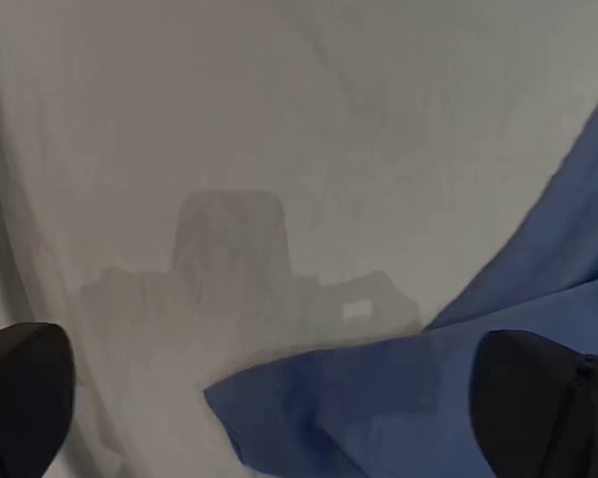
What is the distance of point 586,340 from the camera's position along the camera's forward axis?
0.629 feet

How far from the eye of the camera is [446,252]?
7.95 inches

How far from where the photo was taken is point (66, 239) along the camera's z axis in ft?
0.62

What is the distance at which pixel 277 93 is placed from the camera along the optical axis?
0.22 meters

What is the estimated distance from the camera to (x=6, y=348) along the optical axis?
0.07 meters

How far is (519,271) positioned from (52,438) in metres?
0.21

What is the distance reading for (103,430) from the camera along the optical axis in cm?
17.1

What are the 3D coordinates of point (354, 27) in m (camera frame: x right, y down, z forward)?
(0.036, -0.128, 0.236)

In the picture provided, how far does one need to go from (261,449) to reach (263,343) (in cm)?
4.8

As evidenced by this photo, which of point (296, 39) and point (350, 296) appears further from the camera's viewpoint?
point (296, 39)

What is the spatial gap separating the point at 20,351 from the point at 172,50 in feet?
0.66

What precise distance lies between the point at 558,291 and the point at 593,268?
3.0cm

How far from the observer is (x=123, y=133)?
204 mm

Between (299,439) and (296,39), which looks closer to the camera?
(299,439)

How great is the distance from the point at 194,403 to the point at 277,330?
0.05 meters

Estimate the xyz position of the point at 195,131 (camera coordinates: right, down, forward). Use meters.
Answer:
(-0.053, -0.054, 0.208)

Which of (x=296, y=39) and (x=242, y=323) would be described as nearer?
(x=242, y=323)

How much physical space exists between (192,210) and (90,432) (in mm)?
117

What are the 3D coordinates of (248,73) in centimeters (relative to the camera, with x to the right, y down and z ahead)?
(-2.8, -9.1, 22.0)

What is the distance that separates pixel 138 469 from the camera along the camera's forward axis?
0.554ft

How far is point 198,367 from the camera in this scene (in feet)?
0.59
